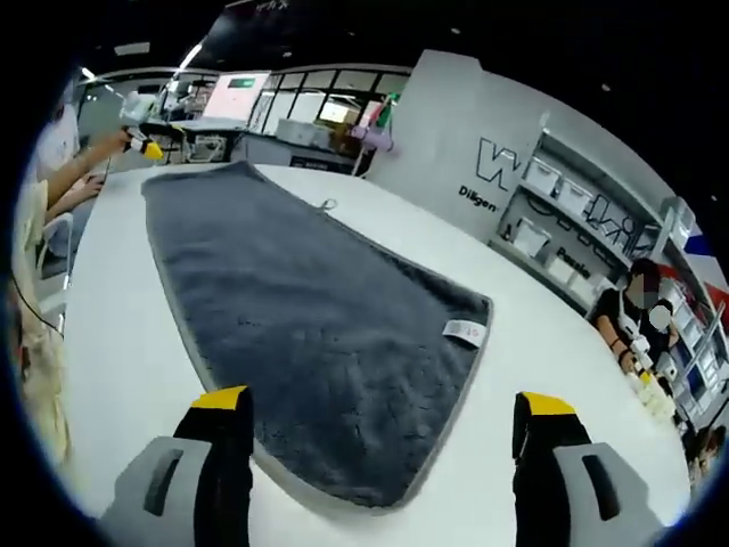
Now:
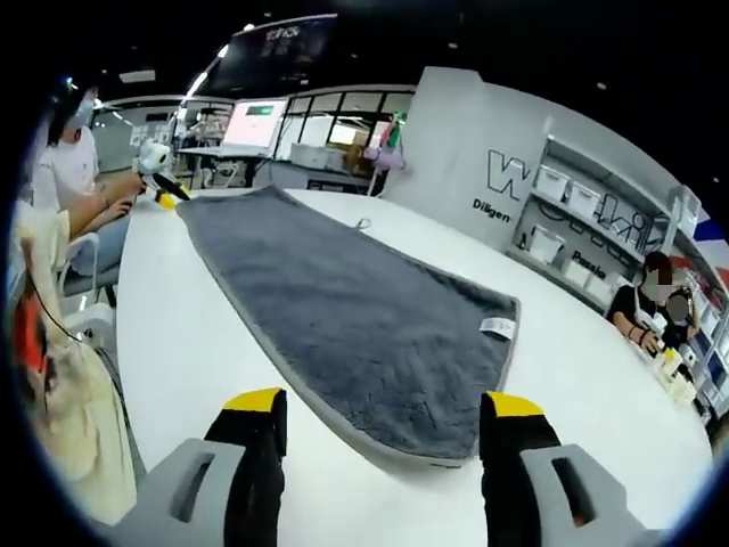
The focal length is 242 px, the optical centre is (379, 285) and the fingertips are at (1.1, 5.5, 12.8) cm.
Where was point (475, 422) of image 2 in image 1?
[416, 452]
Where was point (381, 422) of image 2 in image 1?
[297, 449]
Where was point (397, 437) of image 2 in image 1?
[314, 469]
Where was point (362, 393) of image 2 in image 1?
[282, 412]
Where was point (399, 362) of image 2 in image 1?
[335, 374]
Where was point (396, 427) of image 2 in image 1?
[316, 457]
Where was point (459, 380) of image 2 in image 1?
[405, 398]
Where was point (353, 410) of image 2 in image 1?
[267, 433]
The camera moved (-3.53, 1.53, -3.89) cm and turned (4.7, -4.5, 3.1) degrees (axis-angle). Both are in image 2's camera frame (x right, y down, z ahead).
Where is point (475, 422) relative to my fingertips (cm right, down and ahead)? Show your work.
Match in image 1: (416, 452)
Lens distortion: too large to triangulate
Depth by eye ~ 16.5 cm
Right of the camera ~ 8.0 cm
Down from the camera ~ 11.3 cm
From the fingertips = (right, down, depth) - fingertips = (8.0, 11.3, 16.5) - (1.1, 5.5, 12.8) = (6.9, 5.8, 3.7) cm
Between the fingers? no
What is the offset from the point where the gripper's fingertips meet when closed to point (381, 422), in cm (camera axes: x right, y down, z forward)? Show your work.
Match in image 1: (297, 449)
Lens distortion: too large to triangulate
Depth by eye ~ 14.8 cm
Right of the camera ~ 0.1 cm
Down from the camera ~ 9.5 cm
From the fingertips = (right, down, depth) - fingertips = (0.1, 9.5, 14.8) - (1.1, 5.5, 12.8) = (-1.0, 4.0, 2.0) cm
Between the fingers? no
